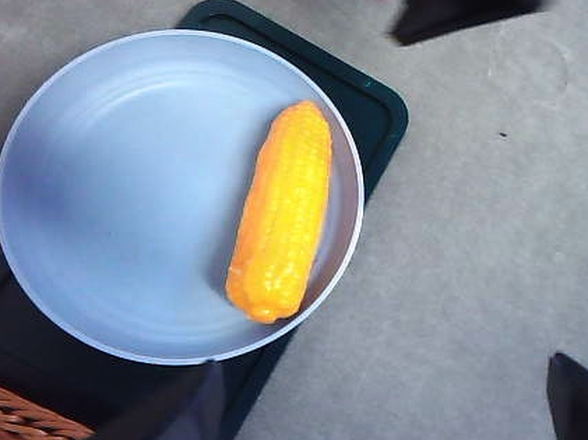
Let's figure out how wide the corn at (281, 211) is.
0.048 m.

The corn at (281, 211) — real length?
0.139 m.

Estimate how far from the lens the corn at (281, 211) is.
0.360 m.

